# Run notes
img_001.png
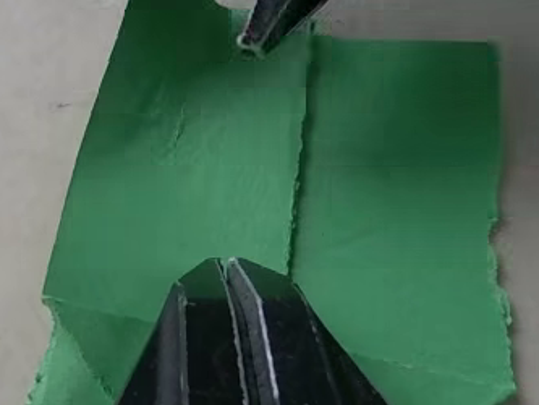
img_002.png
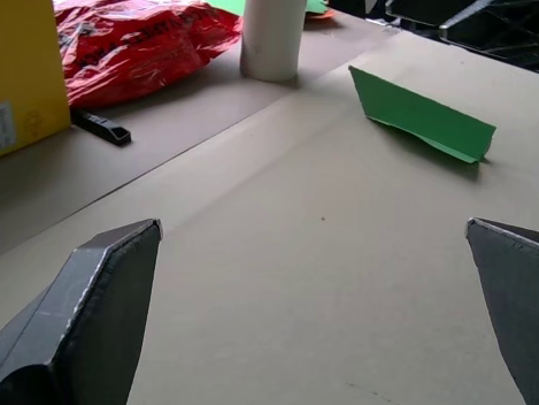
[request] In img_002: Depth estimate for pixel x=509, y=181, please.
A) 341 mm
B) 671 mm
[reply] A) 341 mm
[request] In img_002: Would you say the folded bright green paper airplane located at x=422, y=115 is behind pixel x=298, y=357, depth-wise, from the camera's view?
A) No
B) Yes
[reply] B) Yes
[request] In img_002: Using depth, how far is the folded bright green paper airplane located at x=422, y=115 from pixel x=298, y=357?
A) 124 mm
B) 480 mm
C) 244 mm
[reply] C) 244 mm
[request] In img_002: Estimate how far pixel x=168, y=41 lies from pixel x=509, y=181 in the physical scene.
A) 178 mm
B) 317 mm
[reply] B) 317 mm
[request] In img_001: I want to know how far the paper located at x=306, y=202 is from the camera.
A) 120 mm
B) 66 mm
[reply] A) 120 mm
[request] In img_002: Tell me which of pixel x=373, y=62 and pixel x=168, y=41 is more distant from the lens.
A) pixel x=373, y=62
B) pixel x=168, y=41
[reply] A) pixel x=373, y=62
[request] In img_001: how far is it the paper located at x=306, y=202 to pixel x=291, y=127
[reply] 17 mm
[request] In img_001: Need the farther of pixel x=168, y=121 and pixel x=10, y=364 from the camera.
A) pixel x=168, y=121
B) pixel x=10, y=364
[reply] A) pixel x=168, y=121
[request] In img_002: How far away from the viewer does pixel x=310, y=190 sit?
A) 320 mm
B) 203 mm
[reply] A) 320 mm
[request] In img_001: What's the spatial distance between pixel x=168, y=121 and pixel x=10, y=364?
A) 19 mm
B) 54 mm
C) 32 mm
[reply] B) 54 mm
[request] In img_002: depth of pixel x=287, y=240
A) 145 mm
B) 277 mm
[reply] B) 277 mm
